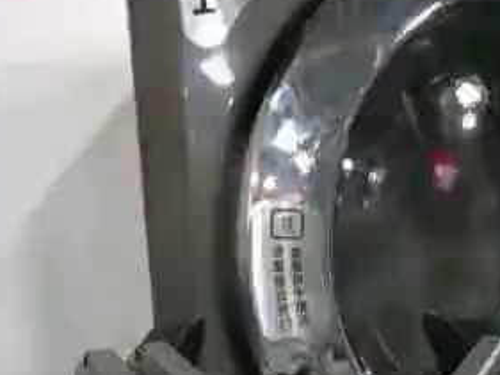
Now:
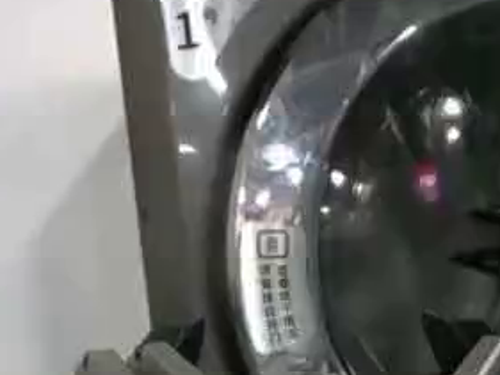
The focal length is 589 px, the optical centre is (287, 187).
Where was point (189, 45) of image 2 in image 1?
[205, 10]
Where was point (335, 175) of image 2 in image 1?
[348, 161]
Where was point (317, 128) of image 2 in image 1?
[334, 111]
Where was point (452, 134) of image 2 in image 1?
[469, 121]
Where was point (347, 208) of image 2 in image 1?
[361, 196]
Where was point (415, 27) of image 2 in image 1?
[441, 2]
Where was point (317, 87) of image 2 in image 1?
[338, 63]
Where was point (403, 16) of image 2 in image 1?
out of view
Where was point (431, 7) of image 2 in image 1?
out of view
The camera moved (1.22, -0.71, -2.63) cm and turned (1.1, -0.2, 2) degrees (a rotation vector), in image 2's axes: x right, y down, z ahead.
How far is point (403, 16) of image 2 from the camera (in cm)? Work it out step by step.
Same point in image 1: out of view, so can't triangulate
Estimated depth ≈ 48.0 cm
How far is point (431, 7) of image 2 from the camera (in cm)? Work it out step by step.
Same point in image 1: out of view, so can't triangulate
Estimated depth ≈ 48.2 cm
